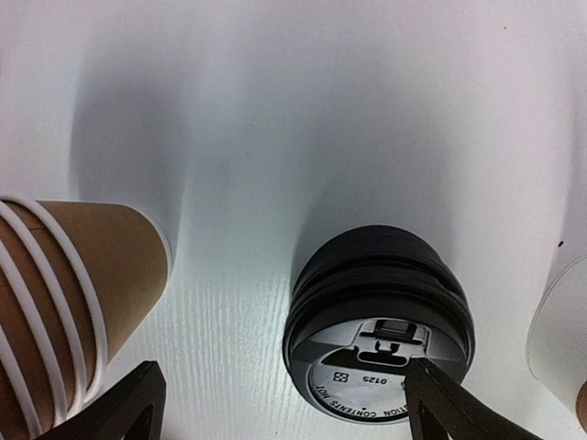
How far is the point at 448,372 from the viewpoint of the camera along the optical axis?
0.112 m

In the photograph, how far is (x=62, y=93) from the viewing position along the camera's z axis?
17.0 cm

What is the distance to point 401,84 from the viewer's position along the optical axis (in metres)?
0.154

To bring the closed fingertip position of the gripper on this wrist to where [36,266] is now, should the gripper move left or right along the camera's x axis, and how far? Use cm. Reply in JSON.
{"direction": "left", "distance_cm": 7.5}

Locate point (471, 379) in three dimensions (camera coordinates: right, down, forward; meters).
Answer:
(0.127, 0.109, 0.172)

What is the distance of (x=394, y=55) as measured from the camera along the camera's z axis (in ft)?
0.499

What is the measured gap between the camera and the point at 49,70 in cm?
16.9

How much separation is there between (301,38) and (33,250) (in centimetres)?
16.1

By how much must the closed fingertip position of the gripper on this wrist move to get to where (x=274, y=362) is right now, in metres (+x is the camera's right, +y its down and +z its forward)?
(-0.007, 0.035, 0.087)

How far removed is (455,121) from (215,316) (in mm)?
180

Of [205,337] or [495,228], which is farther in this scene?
[205,337]

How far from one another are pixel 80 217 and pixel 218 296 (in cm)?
9.4

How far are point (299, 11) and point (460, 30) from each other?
0.098 m

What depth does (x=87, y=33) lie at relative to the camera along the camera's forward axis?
16.3 centimetres

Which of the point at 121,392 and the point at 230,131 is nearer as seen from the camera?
the point at 121,392

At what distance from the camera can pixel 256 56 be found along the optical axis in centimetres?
15.8

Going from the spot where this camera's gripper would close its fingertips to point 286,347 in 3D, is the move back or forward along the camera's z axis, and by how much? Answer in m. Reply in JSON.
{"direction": "forward", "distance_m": 0.040}

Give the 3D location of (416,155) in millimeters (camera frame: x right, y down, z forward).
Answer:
(70, -35, 158)

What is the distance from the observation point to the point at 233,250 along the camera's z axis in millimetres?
173

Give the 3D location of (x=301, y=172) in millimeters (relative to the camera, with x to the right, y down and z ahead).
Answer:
(8, -25, 165)

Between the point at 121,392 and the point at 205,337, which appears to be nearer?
the point at 121,392

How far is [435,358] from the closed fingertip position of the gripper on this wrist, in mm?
63

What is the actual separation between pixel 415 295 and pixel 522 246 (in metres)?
0.108

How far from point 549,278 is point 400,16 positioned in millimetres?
193

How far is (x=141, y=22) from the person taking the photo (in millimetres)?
160
